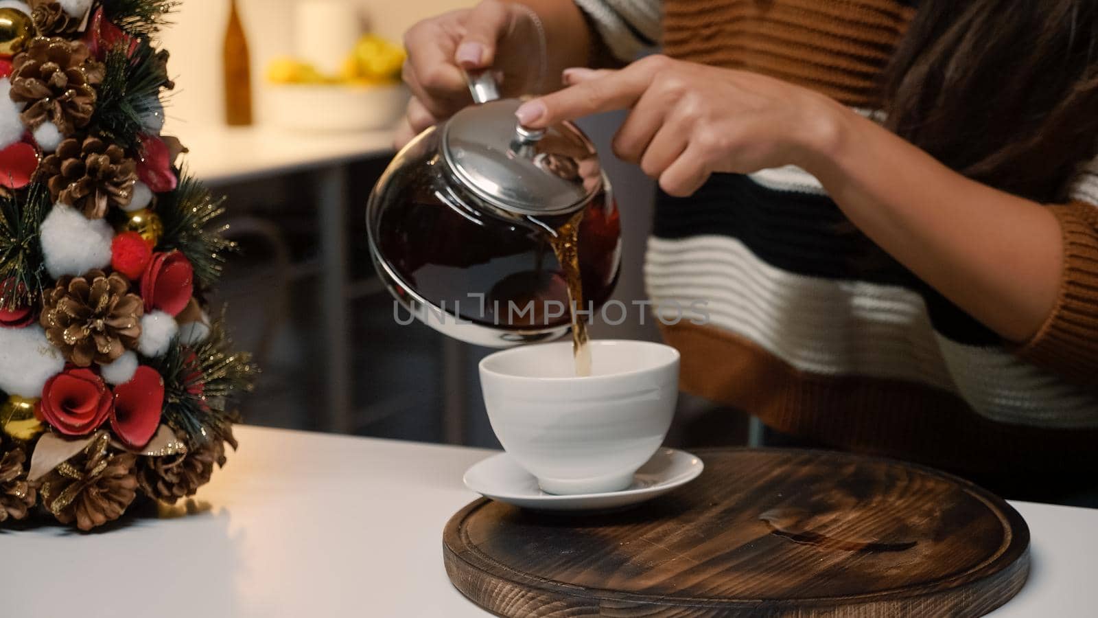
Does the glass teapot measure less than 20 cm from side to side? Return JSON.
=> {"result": true}
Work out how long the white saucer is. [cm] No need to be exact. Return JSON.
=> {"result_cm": 13}
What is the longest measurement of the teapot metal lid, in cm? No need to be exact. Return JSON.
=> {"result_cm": 9}
